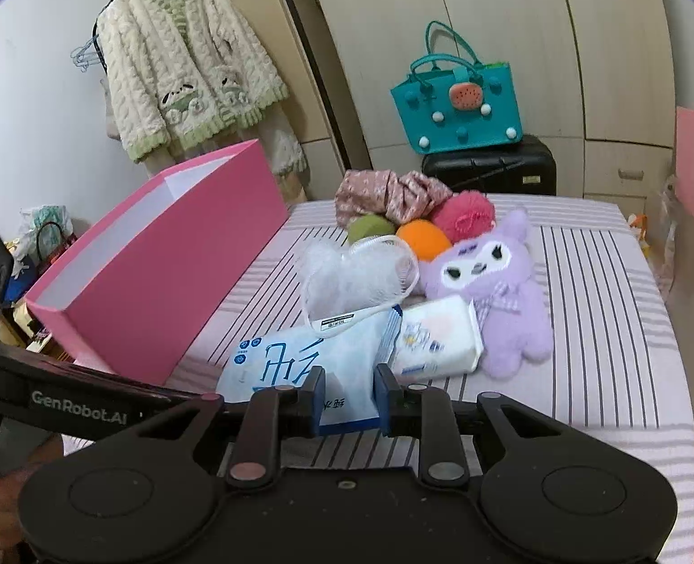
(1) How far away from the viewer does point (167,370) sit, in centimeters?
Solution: 25.0 centimeters.
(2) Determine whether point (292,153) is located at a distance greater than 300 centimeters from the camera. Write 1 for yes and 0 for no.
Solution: 0
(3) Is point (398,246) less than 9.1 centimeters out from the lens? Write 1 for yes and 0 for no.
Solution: 0
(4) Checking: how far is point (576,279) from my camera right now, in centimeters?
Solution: 20.8 centimeters.
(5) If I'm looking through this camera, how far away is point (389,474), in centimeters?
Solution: 5.9 centimeters.
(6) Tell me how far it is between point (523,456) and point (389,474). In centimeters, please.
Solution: 3.0 centimeters.
